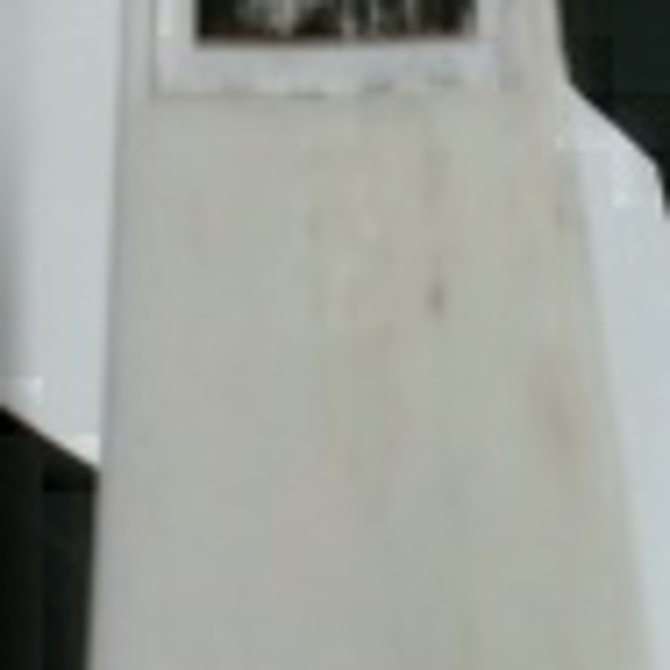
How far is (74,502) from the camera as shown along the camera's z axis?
0.159 metres

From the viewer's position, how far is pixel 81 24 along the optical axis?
0.648 ft

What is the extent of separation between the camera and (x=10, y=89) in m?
0.181

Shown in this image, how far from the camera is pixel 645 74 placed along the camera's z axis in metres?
0.346

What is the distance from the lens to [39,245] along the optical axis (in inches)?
6.79

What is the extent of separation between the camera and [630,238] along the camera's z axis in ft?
0.983
